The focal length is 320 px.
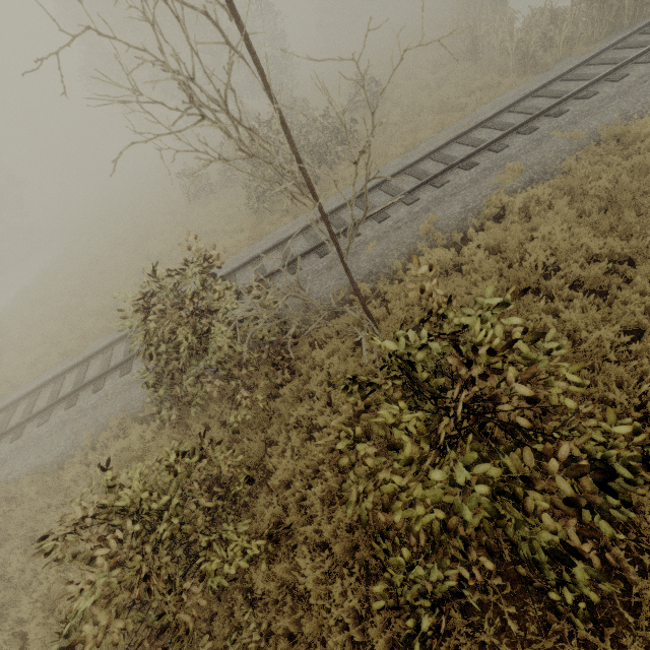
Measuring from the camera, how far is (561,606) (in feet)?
11.8

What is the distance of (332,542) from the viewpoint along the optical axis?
5.11 m

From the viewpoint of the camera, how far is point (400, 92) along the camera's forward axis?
62.4 ft

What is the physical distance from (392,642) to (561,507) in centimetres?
377

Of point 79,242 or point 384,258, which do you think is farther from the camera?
point 79,242

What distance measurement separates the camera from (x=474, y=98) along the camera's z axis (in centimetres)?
1350

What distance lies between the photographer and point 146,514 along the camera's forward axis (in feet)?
14.1

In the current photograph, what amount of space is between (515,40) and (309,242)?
13.3 meters

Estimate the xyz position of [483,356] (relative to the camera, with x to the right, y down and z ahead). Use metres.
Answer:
(1.22, 0.25, 2.50)

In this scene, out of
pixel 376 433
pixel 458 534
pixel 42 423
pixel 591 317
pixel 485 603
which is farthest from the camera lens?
pixel 42 423

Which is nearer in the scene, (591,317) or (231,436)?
(591,317)

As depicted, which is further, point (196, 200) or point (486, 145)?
point (196, 200)

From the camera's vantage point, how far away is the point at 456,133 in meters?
11.8

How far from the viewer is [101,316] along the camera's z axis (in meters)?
14.6

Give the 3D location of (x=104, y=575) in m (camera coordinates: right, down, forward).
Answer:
(-2.30, 2.61, 3.39)

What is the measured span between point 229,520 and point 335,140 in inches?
604

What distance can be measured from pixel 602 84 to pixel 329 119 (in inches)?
374

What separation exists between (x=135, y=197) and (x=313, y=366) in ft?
103

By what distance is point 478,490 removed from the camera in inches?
92.4

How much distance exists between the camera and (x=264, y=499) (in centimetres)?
598

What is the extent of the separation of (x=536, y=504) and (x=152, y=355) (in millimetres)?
5772

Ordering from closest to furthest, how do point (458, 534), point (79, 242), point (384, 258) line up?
point (458, 534), point (384, 258), point (79, 242)

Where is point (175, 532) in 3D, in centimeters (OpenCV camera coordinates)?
(-191, 265, 415)
